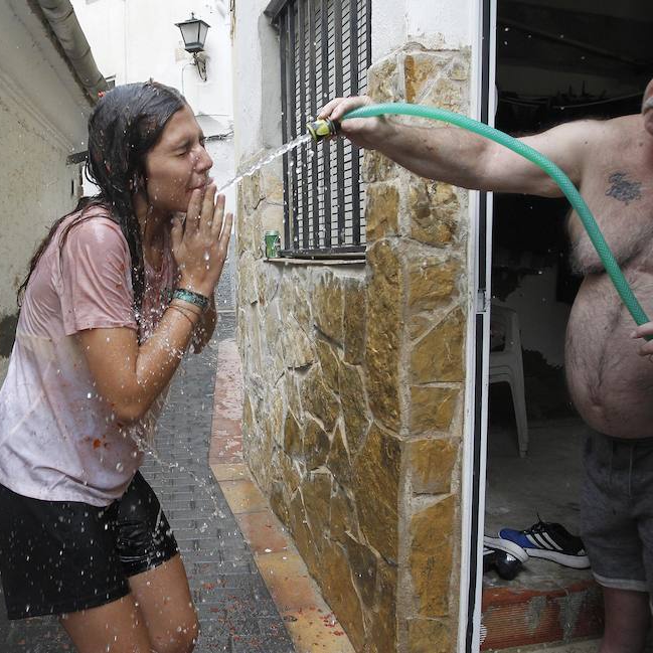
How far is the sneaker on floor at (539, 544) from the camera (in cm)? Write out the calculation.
Edge pixels: (498, 533), (588, 558)
Actual span ≈ 39.1 cm
Span in the image = sqrt((588 - 498)^2 + (558 - 533)^2) = 93 px
Focal length ≈ 650 px
Depth = focal length * actual span / span in the image = 650 * 39.1 / 93 = 273.3 cm
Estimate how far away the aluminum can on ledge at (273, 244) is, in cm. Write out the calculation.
Edge pixels: (271, 230), (272, 258)
Actual span ≈ 16.4 cm
Span in the image = sqrt((272 - 271)^2 + (258 - 230)^2) = 28 px
Depth = focal length * actual span / span in the image = 650 * 16.4 / 28 = 380.7 cm
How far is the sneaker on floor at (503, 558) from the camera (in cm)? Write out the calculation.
Edge pixels: (483, 557), (528, 557)
Actual span ≈ 18.5 cm
Span in the image = 528 - 483 = 45 px
Depth = focal length * actual span / span in the image = 650 * 18.5 / 45 = 267.2 cm
